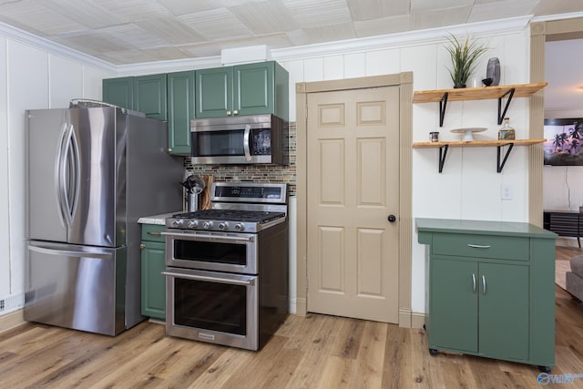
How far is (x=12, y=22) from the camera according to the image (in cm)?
260

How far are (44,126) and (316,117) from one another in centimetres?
226

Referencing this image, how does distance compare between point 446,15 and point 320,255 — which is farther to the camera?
point 320,255

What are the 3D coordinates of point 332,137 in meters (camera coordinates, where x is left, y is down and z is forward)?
(-0.37, -0.51, 2.99)

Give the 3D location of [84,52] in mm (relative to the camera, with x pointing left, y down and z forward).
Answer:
(1982, -1359, 3236)

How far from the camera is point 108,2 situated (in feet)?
7.55

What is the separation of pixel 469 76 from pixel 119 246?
3050 mm

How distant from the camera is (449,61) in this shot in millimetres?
2697

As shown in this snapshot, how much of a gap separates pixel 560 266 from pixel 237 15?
200 inches

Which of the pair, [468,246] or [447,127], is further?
[447,127]

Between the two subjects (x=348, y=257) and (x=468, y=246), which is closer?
(x=468, y=246)

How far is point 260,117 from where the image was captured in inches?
109

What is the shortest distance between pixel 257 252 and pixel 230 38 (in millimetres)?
1834

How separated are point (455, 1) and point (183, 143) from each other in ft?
7.87

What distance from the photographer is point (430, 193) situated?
2.75 metres

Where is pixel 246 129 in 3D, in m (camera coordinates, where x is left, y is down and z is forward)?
(0.37, -0.53, 2.76)

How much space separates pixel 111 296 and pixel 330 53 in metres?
2.69

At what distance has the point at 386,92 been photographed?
2.84m

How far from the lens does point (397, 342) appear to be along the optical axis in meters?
2.56

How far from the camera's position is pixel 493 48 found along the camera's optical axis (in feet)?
8.53

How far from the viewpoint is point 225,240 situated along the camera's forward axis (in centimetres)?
242
